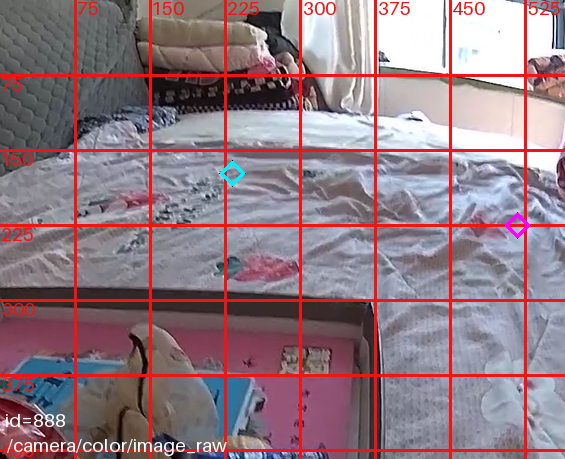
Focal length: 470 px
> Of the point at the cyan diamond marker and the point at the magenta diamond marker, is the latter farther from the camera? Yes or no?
no
